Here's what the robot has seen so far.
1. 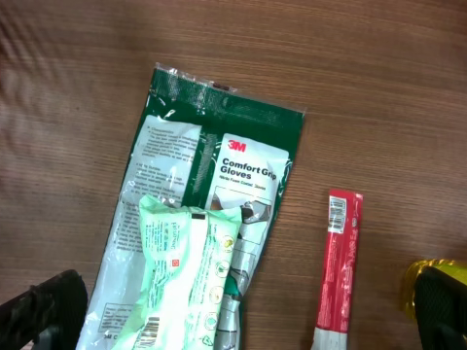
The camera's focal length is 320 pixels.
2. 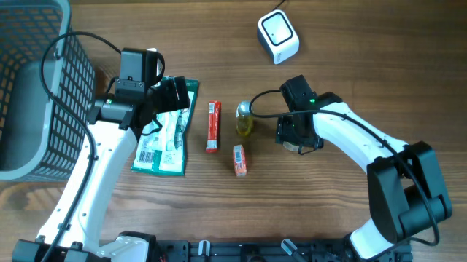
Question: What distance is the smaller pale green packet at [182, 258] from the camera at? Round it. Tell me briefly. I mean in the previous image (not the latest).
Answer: Maybe 24 centimeters.

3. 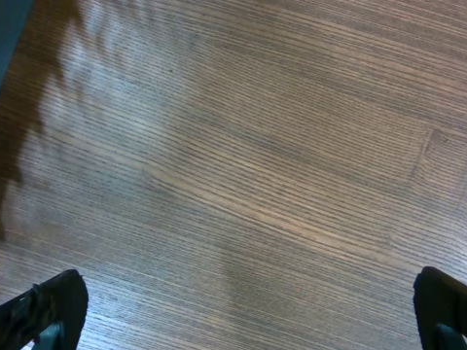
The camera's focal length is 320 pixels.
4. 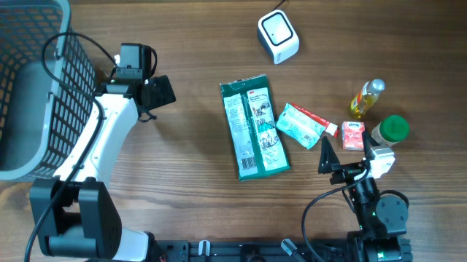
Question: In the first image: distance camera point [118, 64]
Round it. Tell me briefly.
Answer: The depth is 29 centimeters.

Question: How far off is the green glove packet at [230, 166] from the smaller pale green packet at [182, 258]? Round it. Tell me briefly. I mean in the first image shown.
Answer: Just about 8 centimeters.

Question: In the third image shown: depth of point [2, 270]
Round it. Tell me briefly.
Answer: 22 centimeters or so.

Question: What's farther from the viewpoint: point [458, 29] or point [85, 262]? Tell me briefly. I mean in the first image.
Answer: Point [458, 29], by depth.

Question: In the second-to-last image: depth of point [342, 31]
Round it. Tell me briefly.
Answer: Depth: 20 centimeters.

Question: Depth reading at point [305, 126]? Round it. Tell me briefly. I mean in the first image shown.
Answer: 30 centimeters.

